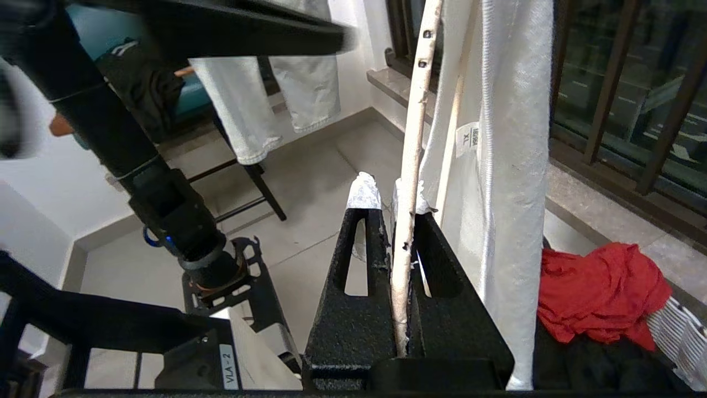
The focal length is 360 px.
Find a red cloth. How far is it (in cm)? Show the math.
Location: (605, 288)
Opposite edges: (600, 341), (609, 244)
Apparent size = √((609 - 600)² + (341 - 244)²) = 97 px
Real size ≈ 16.7 cm
Distance from the camera = focal length × real size / apparent size = 360 × 16.7 / 97 = 62.0 cm
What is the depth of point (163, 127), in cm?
100.7
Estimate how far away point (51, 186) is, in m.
1.366
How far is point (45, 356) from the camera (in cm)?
112.0
